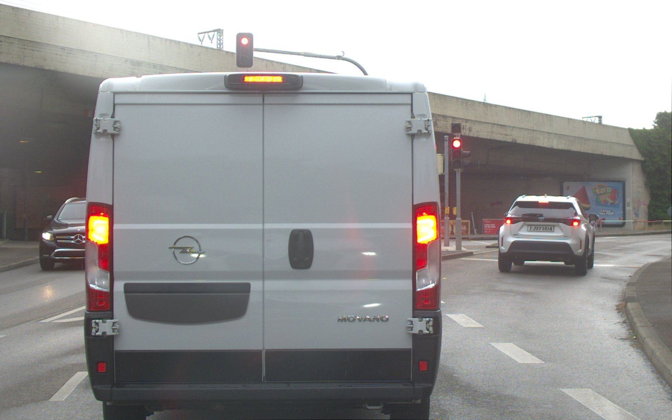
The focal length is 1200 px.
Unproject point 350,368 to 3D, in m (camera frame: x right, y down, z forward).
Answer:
(0.10, 0.90, 6.70)

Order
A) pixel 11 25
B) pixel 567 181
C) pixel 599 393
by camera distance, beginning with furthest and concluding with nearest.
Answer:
pixel 567 181
pixel 11 25
pixel 599 393

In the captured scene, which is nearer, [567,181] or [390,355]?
[390,355]

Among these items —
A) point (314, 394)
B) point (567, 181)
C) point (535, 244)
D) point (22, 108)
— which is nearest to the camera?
point (314, 394)

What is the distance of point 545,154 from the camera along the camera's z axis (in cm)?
6705

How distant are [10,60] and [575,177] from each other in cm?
4323

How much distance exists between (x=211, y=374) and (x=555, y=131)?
2261 inches

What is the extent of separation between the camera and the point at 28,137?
51.5m

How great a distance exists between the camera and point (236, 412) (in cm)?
700

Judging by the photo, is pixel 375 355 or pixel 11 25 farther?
pixel 11 25

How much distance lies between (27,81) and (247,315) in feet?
114

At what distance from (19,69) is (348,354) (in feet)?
110

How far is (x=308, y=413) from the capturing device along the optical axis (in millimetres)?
6807

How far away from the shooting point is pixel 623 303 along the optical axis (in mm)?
17303

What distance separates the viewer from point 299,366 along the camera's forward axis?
21.9 feet

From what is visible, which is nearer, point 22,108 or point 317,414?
point 317,414

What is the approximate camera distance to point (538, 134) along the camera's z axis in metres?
61.3

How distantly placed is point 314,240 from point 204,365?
3.00 ft

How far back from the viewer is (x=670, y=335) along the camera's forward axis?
12488 mm

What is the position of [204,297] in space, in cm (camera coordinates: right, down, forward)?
(-71, 50, 660)

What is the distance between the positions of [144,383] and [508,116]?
53.5 metres

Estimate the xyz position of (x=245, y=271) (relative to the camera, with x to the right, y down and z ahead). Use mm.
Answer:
(-494, 367, 6701)

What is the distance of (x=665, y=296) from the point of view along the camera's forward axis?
670 inches
